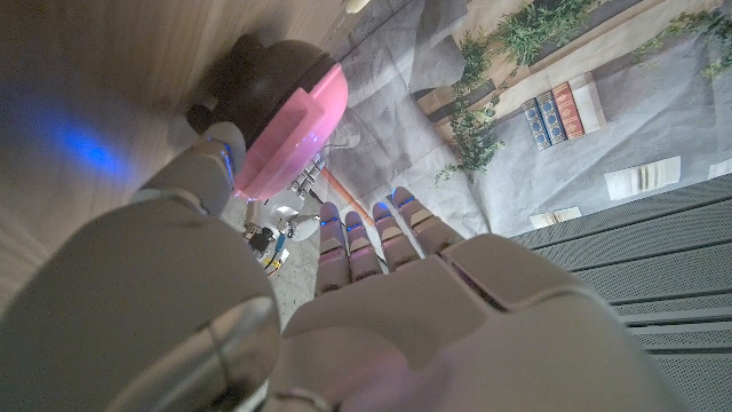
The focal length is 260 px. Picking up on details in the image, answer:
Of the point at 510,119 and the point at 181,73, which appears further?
the point at 510,119

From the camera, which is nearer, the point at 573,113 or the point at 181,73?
the point at 181,73

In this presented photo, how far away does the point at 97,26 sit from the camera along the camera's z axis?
0.07 metres

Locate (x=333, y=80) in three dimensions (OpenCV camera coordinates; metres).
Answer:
(-0.017, -0.077, 0.163)

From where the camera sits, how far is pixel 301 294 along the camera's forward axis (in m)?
0.96

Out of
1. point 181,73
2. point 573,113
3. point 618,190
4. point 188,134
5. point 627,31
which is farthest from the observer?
point 618,190

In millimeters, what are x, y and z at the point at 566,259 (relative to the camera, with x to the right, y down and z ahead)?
(1167, 246, 1447)

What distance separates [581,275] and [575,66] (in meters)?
1.21

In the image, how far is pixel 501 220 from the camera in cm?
90.8

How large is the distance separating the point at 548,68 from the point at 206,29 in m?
0.71

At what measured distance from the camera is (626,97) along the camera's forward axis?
566 mm

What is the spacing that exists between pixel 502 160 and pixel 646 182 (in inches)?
13.54

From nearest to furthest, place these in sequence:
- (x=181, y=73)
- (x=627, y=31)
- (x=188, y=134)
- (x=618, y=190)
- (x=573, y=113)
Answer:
(x=181, y=73) < (x=188, y=134) < (x=627, y=31) < (x=573, y=113) < (x=618, y=190)

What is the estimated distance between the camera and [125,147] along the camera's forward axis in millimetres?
131

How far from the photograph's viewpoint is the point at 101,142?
4.39 inches

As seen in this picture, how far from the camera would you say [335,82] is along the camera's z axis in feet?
0.55

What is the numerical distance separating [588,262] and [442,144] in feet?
3.86

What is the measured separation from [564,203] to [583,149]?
0.18 meters

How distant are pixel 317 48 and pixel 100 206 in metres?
0.16

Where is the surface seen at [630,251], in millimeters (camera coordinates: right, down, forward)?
(1319, 176, 1250)

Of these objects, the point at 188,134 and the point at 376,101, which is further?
the point at 376,101

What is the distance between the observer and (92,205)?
14.6cm

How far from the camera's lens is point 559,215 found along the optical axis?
81.7cm
